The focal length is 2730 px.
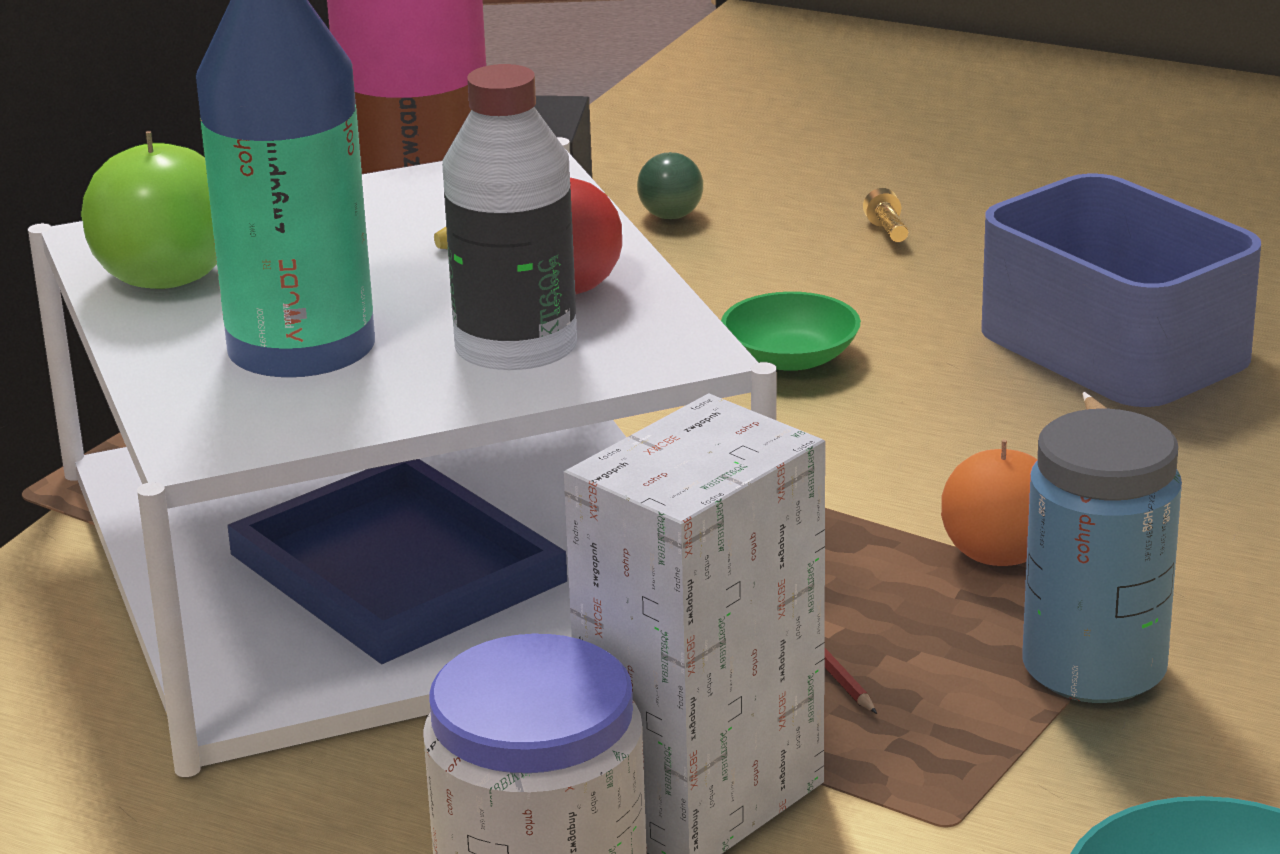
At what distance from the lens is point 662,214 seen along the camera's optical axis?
1.740 m

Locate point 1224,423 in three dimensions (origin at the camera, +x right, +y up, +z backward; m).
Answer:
(0.320, 0.002, -1.495)

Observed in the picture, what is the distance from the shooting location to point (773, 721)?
1.167 meters

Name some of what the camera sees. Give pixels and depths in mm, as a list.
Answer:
- tray (397,556): 1367 mm
- bowl (793,328): 1600 mm

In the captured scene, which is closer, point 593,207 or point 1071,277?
point 593,207

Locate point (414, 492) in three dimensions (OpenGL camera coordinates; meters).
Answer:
(-0.117, -0.034, -1.423)

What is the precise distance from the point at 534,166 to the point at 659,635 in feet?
0.762

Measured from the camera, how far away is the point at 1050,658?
125.5 centimetres

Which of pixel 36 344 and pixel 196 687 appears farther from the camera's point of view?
pixel 36 344

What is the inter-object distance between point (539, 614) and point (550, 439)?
176 mm

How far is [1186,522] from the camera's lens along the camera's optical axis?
140.4 centimetres

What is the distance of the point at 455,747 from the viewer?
108.2 centimetres

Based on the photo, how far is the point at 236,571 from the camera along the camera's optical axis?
4.477 feet

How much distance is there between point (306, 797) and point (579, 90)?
1.403m

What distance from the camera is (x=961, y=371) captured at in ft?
5.112

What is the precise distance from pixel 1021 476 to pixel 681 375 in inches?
7.91

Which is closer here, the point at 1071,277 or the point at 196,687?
the point at 196,687

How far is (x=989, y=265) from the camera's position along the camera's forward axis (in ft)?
5.157
